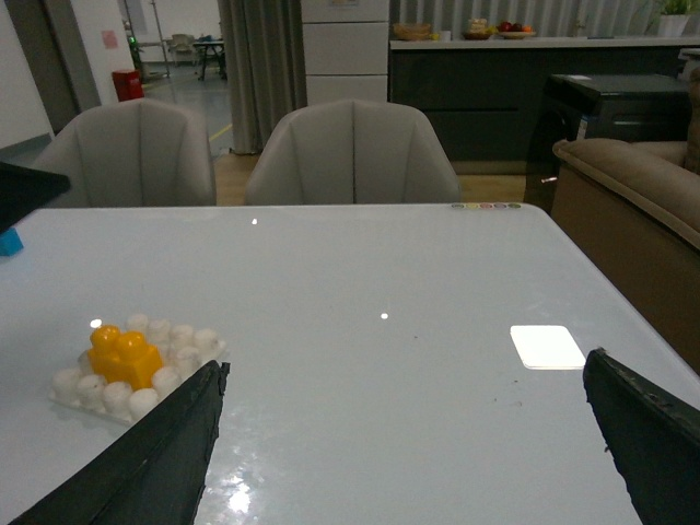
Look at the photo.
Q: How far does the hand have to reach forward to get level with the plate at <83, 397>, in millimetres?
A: Approx. 222 millimetres.
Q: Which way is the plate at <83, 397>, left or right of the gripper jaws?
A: Left.
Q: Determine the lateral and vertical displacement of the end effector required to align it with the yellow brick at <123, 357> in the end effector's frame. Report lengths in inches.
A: Left 9.1 inches; down 8.5 inches.
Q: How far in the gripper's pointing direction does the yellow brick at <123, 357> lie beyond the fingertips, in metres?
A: Approx. 0.244 metres.
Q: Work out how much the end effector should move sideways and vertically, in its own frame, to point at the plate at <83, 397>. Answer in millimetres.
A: Left 268 millimetres; down 249 millimetres.
